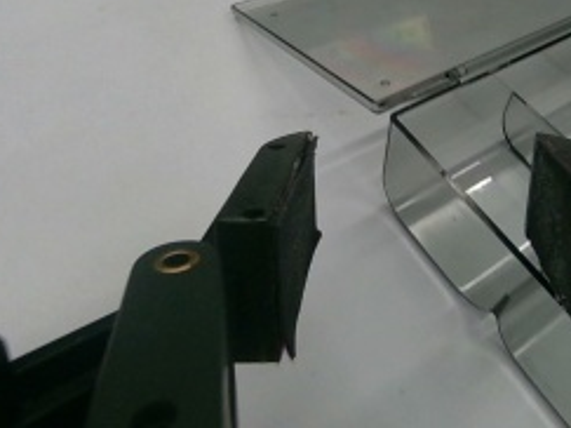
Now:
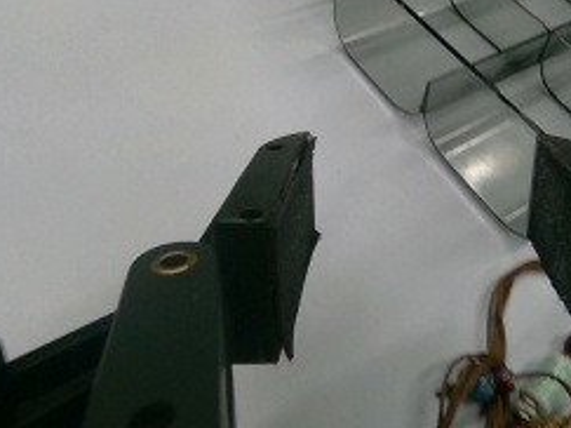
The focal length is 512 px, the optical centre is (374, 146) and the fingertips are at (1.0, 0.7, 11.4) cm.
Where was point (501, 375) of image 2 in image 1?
out of view
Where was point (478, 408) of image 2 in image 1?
out of view
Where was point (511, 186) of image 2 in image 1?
out of view
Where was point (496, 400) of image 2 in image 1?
out of view
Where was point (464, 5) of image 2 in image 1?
[516, 137]
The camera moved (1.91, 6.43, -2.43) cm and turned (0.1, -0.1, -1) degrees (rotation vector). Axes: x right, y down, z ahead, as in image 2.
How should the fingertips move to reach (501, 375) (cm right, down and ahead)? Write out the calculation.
Same point in image 1: out of view, so can't triangulate
Estimated depth ≈ 13.0 cm
Right of the camera = (x − centre x) × depth / focal length = (501 − 374) × 13.0 / 512 = 3.2 cm
Down from the camera = (y − centre y) × depth / focal length = (375 − 146) × 13.0 / 512 = 5.8 cm
From the fingertips = (right, down, depth) − fingertips = (3.2, 5.8, 13.0) − (1.0, 0.7, 11.4) = (2.2, 5.1, 1.6) cm
Between the fingers? no
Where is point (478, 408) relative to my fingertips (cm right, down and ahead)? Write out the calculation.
Same point in image 1: out of view, so can't triangulate
Estimated depth ≈ 12.9 cm
Right of the camera = (x − centre x) × depth / focal length = (478 − 374) × 12.9 / 512 = 2.6 cm
Down from the camera = (y − centre y) × depth / focal length = (408 − 146) × 12.9 / 512 = 6.6 cm
From the fingertips = (right, down, depth) − fingertips = (2.6, 6.6, 12.9) − (1.0, 0.7, 11.4) = (1.6, 5.9, 1.5) cm
Between the fingers? no
